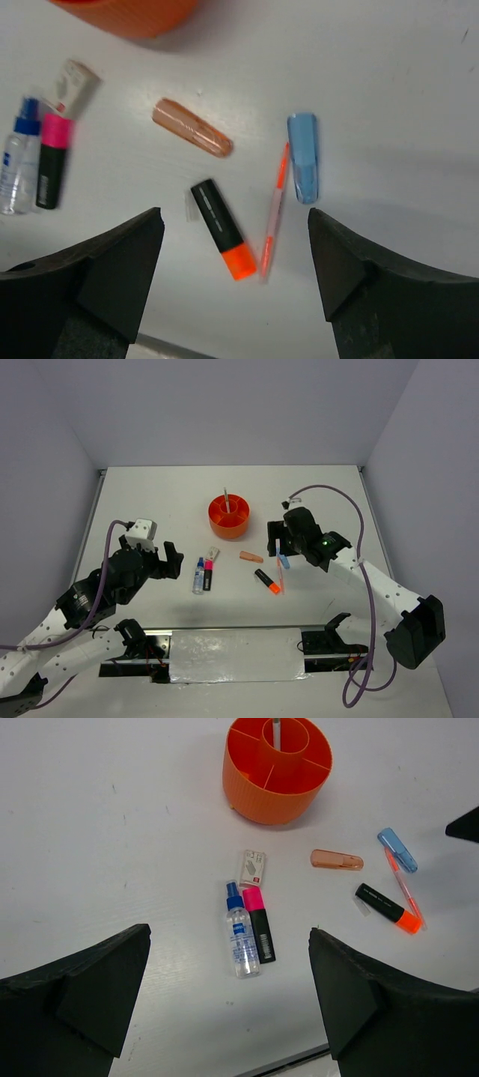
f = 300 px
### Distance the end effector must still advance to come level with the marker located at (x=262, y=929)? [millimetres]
Approx. 141 mm.

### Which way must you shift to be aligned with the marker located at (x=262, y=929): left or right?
Confirmed: right.

